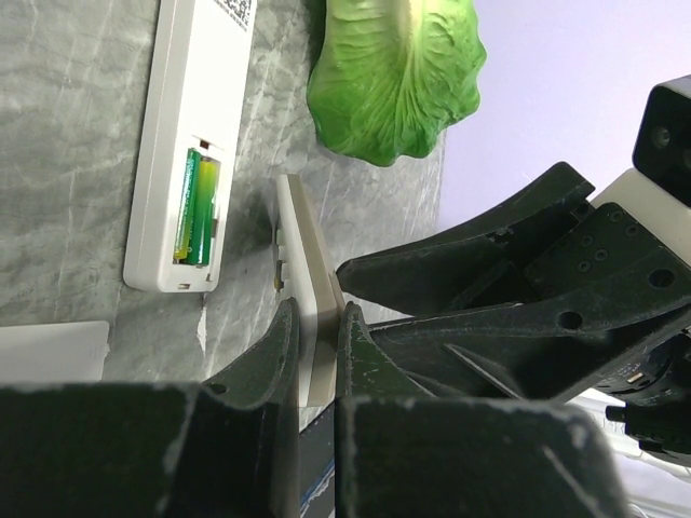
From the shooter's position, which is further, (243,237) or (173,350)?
(243,237)

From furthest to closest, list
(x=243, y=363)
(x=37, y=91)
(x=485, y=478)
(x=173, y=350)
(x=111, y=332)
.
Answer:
(x=173, y=350), (x=111, y=332), (x=37, y=91), (x=243, y=363), (x=485, y=478)

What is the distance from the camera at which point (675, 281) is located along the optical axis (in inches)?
5.59

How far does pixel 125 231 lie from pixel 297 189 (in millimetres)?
81

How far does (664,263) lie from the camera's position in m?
0.147

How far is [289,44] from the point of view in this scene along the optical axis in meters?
0.251

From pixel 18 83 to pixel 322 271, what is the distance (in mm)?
111

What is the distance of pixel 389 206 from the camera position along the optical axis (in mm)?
471

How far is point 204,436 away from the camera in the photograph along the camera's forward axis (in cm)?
3.4

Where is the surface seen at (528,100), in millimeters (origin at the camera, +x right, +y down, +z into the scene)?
(311, -271, 707)

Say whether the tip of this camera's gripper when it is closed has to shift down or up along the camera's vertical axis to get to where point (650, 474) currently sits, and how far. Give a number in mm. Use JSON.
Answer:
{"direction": "down", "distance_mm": 311}

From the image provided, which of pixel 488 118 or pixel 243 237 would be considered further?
pixel 488 118

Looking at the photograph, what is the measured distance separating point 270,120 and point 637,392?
0.810 feet

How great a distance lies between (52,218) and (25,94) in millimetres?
38

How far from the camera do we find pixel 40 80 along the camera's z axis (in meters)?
0.128

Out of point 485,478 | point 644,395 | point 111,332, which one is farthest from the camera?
point 644,395

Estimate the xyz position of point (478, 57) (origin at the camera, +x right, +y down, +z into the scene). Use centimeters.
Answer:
(8.9, -13.5, 27.7)

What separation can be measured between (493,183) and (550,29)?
0.260 metres

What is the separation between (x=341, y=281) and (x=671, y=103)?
153 mm

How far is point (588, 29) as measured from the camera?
0.663 m

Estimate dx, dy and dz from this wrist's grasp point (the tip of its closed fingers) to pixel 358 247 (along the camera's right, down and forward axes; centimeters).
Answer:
(2.0, -3.1, 25.1)

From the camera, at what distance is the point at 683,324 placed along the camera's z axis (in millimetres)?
147

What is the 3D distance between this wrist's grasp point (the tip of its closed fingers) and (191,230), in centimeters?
6.7

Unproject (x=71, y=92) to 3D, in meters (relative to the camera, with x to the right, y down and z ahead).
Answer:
(-0.090, -0.056, 0.138)

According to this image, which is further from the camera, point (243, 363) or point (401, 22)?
point (401, 22)

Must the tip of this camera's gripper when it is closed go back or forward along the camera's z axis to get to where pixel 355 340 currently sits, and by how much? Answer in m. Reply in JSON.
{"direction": "back", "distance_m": 0.043}

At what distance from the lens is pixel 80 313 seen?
150 millimetres
